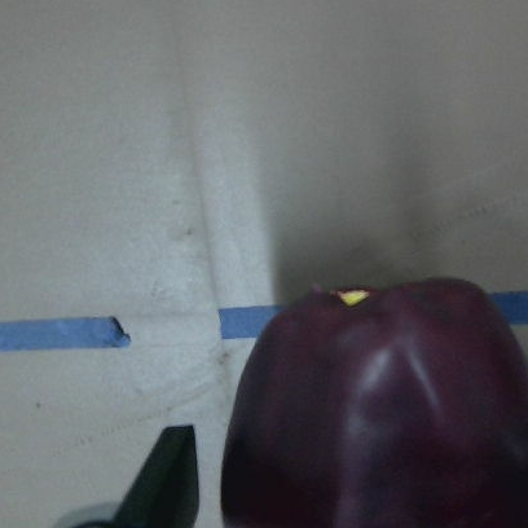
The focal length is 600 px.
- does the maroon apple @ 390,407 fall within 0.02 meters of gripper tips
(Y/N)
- N
